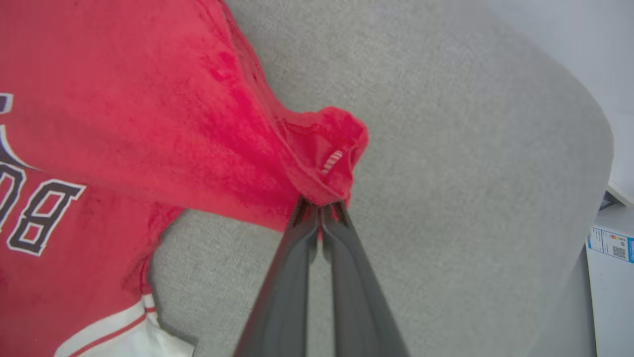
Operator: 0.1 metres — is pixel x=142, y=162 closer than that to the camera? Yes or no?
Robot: no
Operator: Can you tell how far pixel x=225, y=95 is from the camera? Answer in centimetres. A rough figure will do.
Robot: 16 centimetres
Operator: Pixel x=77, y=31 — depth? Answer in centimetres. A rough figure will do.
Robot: 15 centimetres
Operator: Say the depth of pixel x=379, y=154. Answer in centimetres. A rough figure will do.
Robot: 20 centimetres
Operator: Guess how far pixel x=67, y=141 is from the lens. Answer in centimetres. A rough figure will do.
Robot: 15 centimetres
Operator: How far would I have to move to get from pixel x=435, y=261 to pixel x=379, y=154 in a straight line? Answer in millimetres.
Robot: 116 millimetres
